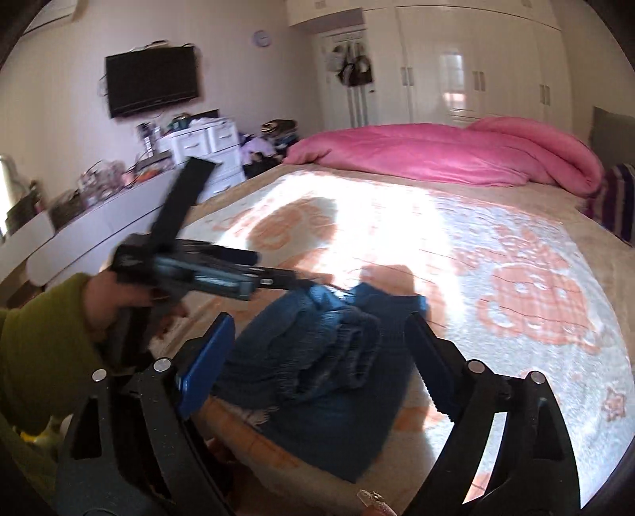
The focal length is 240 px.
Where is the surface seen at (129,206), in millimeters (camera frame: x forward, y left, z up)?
(1099, 1094, 274)

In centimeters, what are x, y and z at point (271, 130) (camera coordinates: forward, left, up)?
(228.2, 48.0, 127.4)

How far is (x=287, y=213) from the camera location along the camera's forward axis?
2.261 feet

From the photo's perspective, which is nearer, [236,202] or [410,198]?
[410,198]

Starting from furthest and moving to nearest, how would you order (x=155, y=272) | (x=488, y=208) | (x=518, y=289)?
(x=488, y=208) > (x=518, y=289) > (x=155, y=272)

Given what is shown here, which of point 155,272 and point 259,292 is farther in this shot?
point 259,292

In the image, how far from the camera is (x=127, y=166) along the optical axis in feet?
4.159

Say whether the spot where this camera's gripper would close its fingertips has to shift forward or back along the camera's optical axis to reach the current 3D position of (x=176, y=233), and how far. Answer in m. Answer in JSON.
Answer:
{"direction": "forward", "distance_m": 0.057}

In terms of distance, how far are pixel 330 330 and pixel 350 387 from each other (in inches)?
3.24

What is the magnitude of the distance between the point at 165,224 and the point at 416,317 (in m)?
0.199

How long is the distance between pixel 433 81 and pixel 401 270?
2639mm

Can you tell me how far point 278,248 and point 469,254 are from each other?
0.405m

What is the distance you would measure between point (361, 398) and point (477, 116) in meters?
2.850

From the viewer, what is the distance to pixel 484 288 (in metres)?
0.341

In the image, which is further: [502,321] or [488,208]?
[488,208]

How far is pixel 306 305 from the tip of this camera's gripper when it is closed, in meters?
0.213

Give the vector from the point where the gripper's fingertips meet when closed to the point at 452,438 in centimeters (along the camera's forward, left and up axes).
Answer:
(-8.5, -3.5, -1.4)

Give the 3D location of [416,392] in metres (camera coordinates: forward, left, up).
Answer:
(0.225, -0.110, -0.155)

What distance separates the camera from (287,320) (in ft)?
1.057

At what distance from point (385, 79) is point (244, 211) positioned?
253.9 cm

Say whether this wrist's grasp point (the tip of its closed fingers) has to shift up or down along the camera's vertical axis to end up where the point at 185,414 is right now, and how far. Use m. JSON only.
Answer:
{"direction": "down", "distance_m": 0.018}

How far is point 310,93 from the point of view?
2.927m

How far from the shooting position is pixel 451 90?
1881mm

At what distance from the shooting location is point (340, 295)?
387mm

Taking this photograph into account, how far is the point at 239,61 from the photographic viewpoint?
5.957ft

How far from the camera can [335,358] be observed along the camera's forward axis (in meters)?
0.277

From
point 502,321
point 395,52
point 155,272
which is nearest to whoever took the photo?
point 155,272
